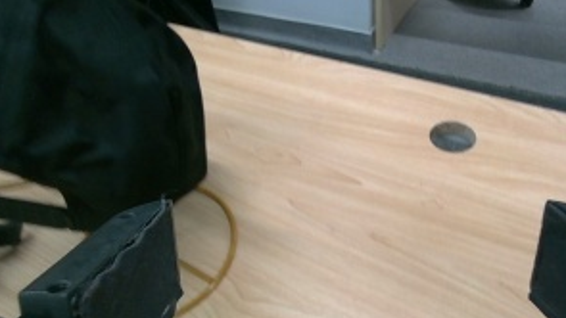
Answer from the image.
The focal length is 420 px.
the disc grip opening	4.9 cm
camera depth of the cap	20.8 cm
